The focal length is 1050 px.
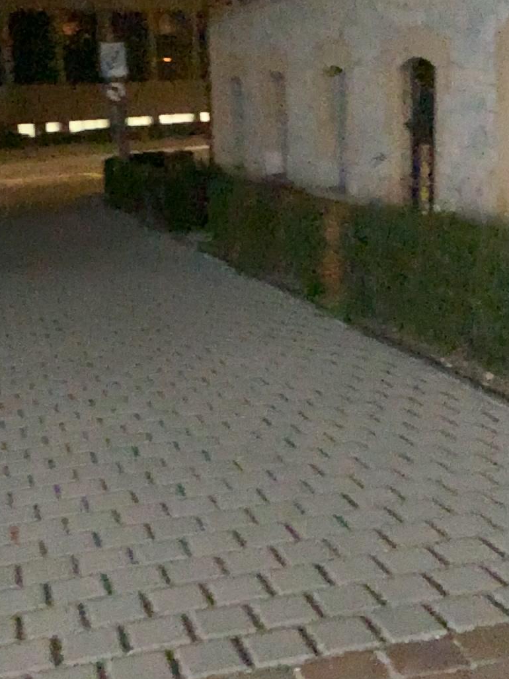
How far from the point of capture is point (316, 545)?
365 cm

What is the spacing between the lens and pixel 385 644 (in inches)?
117

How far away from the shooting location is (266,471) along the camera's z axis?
4431 mm

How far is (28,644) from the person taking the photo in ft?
10.0

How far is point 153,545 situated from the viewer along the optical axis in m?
3.74

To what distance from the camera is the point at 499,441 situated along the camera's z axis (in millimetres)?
4628

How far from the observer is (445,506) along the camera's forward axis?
3.93 metres
